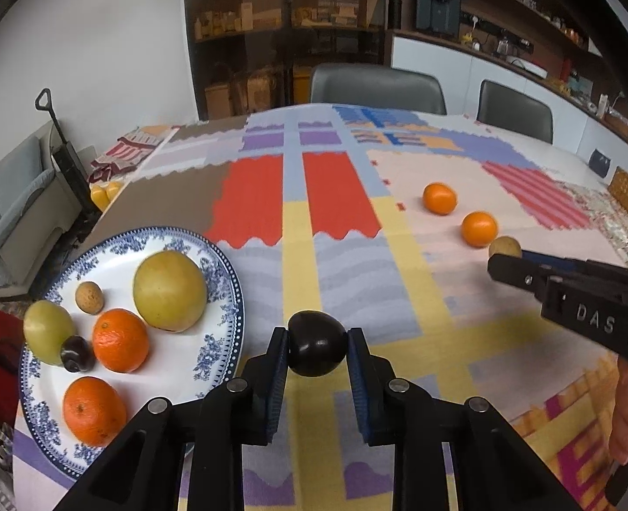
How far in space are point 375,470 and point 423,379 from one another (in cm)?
6.0

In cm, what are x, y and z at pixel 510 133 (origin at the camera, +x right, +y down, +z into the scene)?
(53.7, -34.5, 53.2)

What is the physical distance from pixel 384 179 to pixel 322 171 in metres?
0.07

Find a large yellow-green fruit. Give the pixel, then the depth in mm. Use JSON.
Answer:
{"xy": [169, 290], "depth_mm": 131}

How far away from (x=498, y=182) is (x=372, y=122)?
263mm

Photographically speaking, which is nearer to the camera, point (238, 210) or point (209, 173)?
point (238, 210)

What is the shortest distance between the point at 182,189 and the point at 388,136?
32.5 centimetres

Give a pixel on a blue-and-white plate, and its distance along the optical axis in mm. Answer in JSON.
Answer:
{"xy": [227, 272], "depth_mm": 176}

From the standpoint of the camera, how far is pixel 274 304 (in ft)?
0.57

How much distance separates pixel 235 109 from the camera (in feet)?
3.68

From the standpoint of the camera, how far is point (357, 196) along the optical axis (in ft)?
0.87

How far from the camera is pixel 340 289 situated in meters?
0.18

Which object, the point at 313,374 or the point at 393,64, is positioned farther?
the point at 393,64

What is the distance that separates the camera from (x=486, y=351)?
142 mm

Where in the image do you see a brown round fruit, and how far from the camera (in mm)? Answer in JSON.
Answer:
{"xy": [89, 297], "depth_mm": 150}

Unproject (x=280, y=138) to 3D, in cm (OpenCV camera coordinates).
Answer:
(-5.2, -18.4, 39.1)

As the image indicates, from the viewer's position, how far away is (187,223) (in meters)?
0.24

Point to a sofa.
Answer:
(21, 216)

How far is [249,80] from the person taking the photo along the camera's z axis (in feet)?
3.36

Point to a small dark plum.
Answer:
[77, 354]

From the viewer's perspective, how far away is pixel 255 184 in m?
0.28

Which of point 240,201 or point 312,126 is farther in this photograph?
point 312,126
